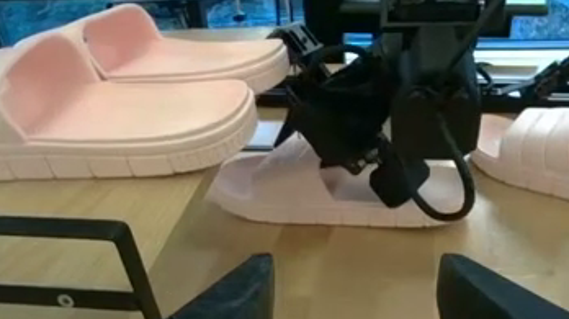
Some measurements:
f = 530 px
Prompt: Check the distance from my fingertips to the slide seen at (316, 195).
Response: 39.9 centimeters.

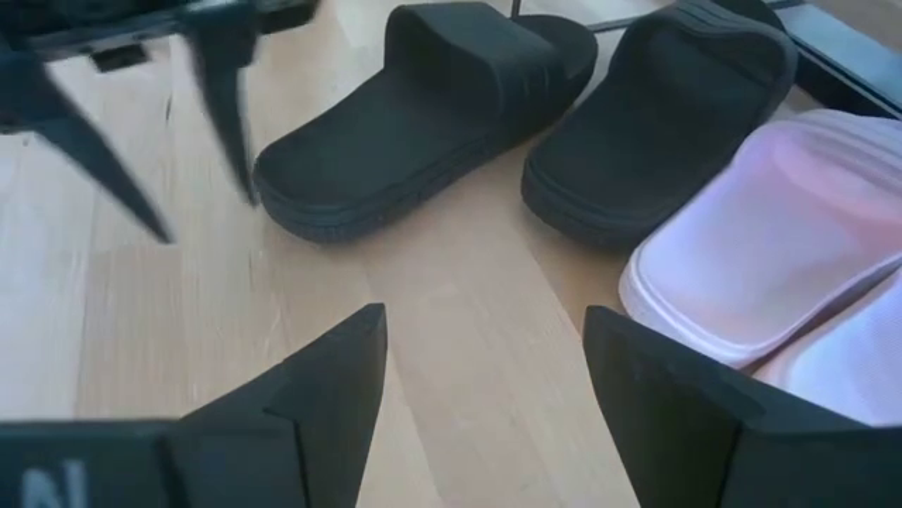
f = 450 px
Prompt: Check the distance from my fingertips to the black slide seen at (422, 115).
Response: 22.7 centimeters.

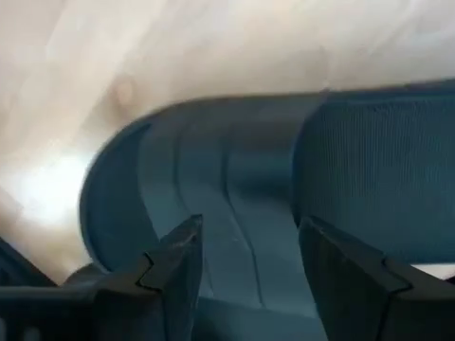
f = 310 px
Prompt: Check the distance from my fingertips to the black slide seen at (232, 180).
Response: 2.2 centimeters.

